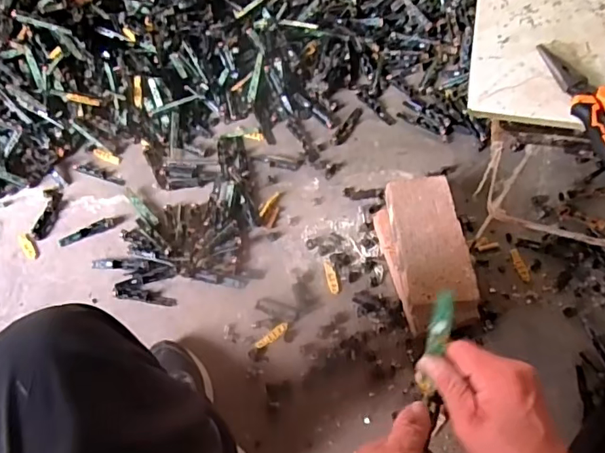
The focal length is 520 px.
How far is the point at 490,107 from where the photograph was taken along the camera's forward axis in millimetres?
473

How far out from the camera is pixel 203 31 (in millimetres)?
983

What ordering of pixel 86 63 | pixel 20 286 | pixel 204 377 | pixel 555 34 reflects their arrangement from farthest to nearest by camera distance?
pixel 86 63 → pixel 20 286 → pixel 204 377 → pixel 555 34

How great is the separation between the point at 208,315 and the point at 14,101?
539mm

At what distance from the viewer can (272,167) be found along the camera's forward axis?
0.962m

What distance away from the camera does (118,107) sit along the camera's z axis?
969 mm

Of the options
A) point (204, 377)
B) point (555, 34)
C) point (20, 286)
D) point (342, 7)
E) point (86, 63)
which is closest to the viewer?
point (555, 34)

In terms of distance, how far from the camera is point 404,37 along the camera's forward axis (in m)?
1.052

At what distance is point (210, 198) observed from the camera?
0.912 metres

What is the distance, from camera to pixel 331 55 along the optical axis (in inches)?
39.57

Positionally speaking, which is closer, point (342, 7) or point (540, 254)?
point (540, 254)

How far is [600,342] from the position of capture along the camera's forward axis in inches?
31.00

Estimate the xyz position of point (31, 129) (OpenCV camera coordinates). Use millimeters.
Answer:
(-502, -180, 943)

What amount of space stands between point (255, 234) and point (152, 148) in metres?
0.266

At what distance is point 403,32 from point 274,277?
1.872ft

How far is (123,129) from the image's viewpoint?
38.29 inches

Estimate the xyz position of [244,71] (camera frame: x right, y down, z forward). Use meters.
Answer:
(-0.111, -0.298, 0.993)

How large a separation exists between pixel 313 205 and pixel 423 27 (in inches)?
17.36

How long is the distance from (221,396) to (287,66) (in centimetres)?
61.5

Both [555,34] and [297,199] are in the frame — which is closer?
[555,34]

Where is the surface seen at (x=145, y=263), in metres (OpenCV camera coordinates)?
(-0.264, 0.062, 0.862)

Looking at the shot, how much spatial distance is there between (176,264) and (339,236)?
280 millimetres
